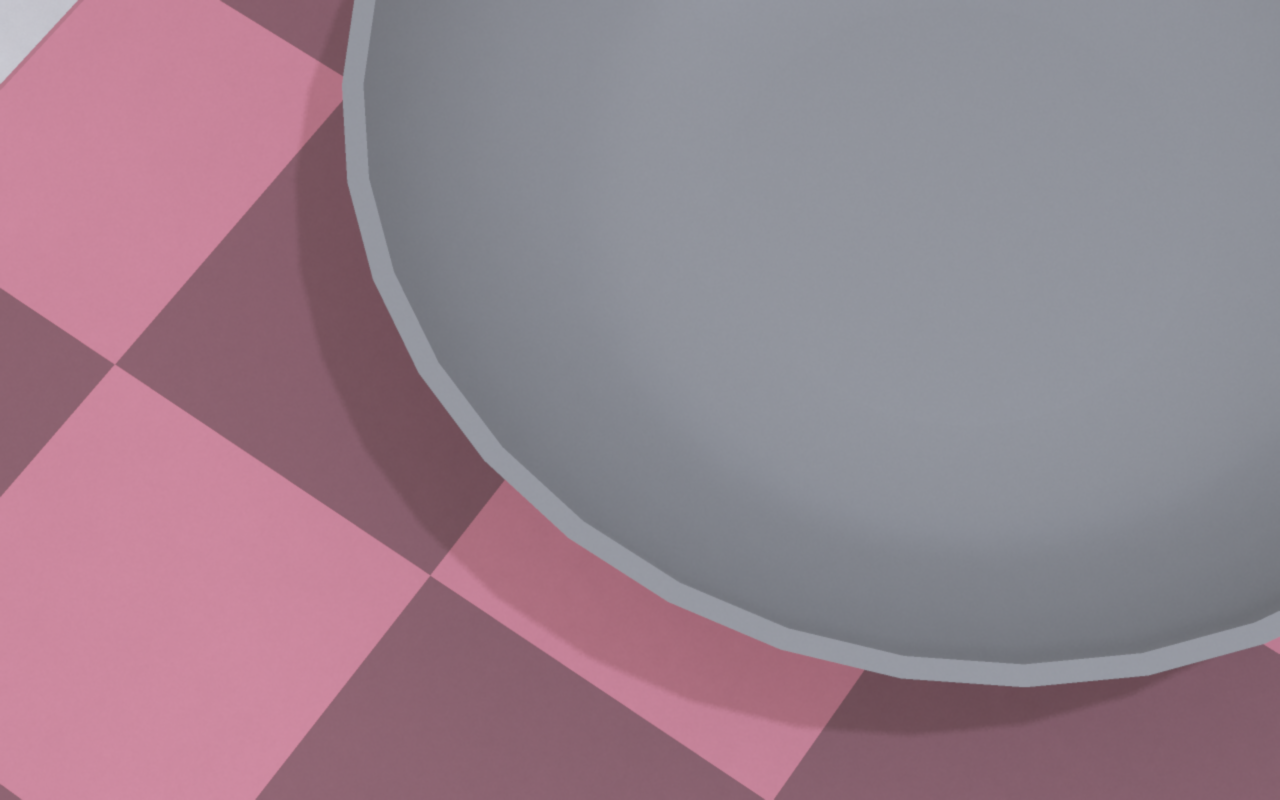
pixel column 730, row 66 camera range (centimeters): 42
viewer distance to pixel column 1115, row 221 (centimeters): 41
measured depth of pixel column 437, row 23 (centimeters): 40
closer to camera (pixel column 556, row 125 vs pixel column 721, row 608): pixel column 721, row 608
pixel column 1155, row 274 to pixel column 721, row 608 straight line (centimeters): 10
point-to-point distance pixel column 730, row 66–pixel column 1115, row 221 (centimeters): 6
